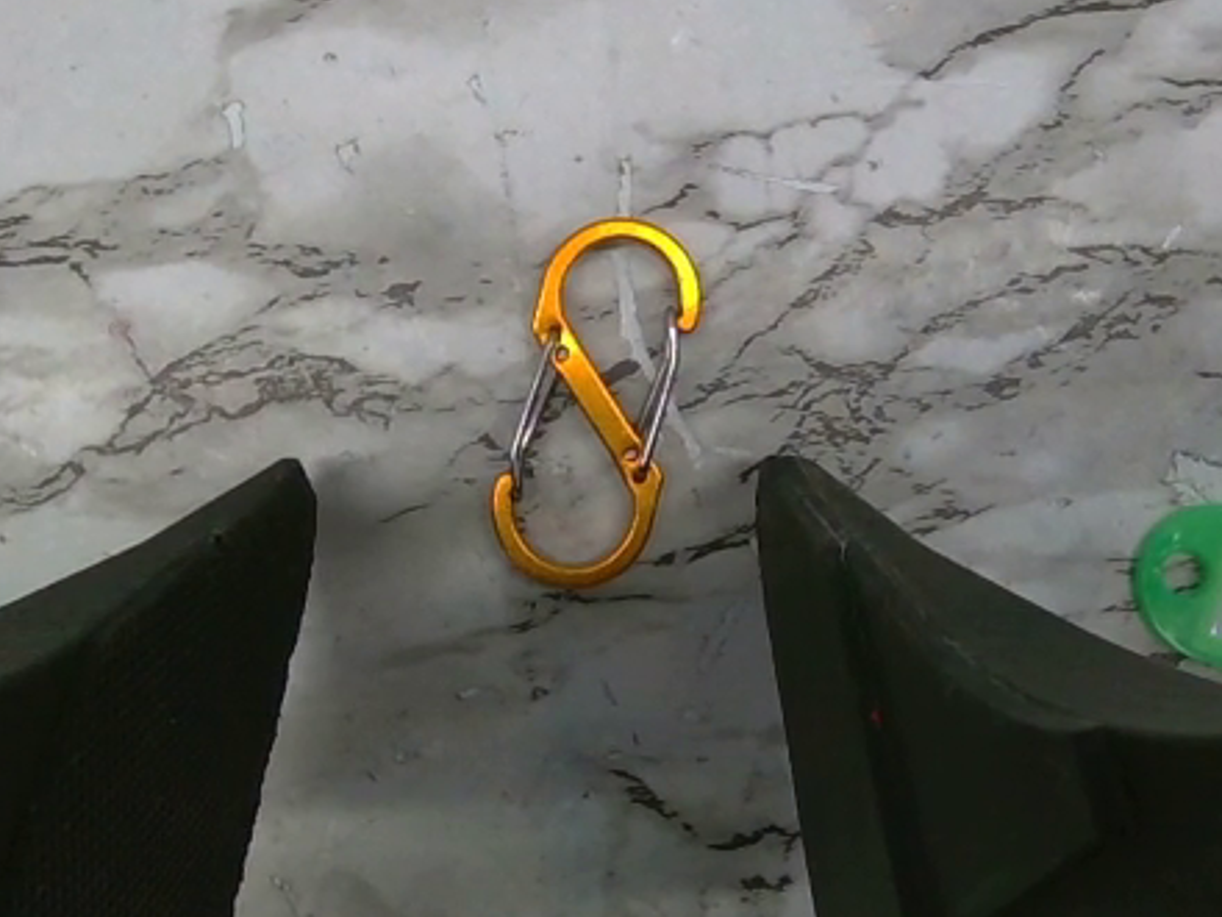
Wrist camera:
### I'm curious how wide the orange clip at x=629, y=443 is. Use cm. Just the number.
1.9

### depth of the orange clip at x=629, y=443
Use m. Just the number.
0.152

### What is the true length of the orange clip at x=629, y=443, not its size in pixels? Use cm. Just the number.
5.2

